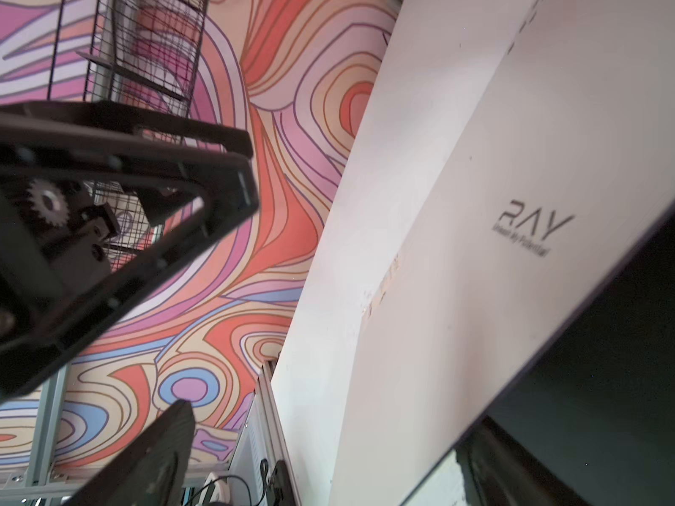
The surface at 567,403 appears at a camera distance of 6.9 inches.
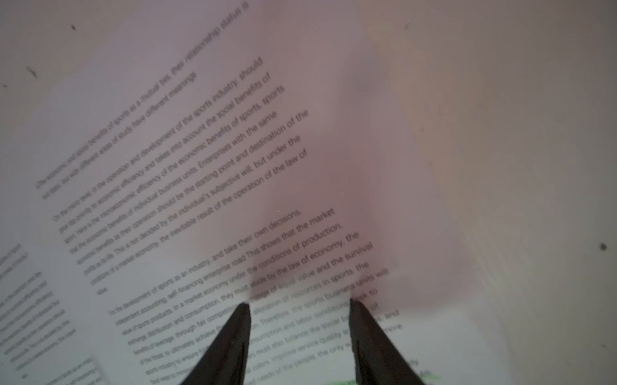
The surface at 114,204 appears at a camera distance of 4.4 inches.
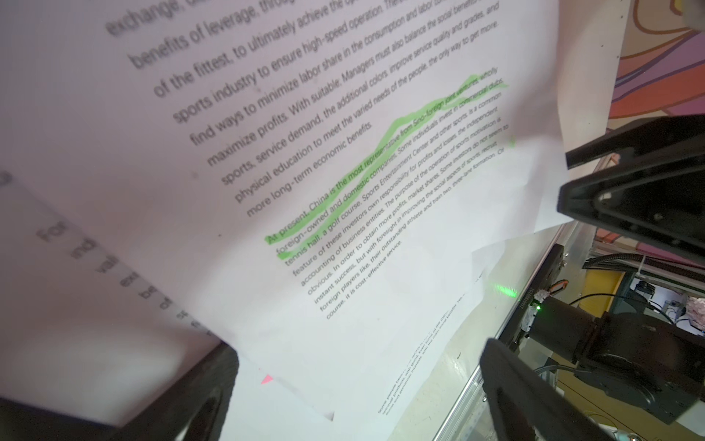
The surface at 480,116 appears at a camera distance of 5.8 inches.
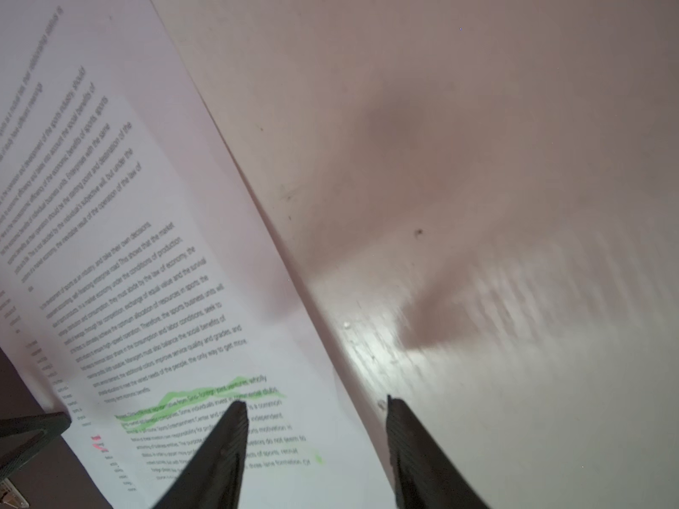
The surface at 12,118 appears at a camera distance of 4.9 inches.
